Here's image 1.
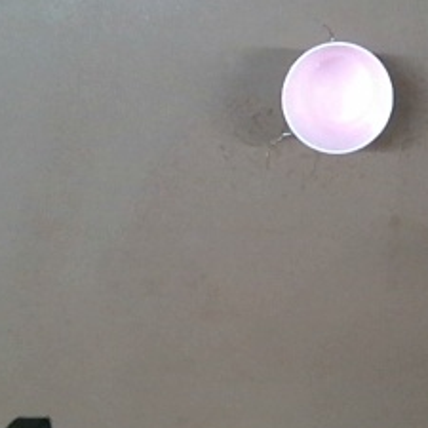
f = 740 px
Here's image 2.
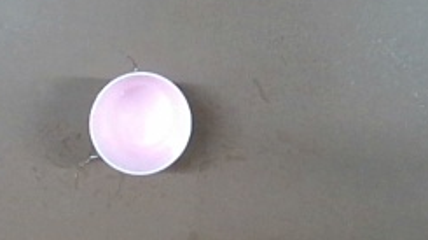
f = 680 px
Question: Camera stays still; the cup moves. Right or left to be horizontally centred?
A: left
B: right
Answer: B

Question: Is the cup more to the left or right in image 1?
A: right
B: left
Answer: A

